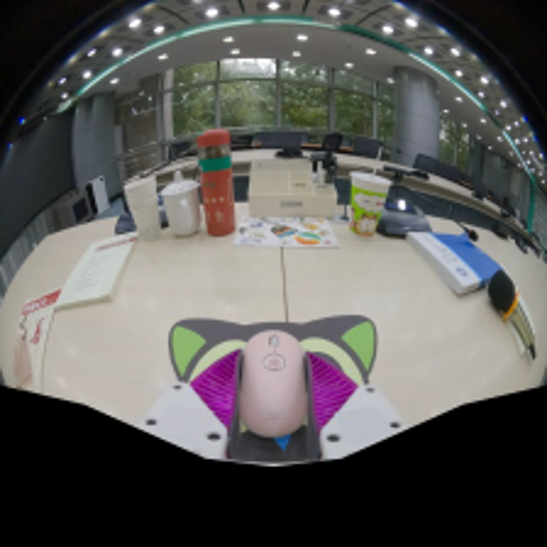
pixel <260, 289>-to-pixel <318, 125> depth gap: 3.90 meters
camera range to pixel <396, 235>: 0.44 meters
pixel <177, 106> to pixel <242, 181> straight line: 4.23 meters
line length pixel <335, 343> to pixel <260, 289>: 0.13 meters
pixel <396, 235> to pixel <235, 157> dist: 1.49 meters
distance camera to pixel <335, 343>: 0.23 meters
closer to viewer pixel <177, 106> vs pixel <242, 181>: pixel <242, 181>
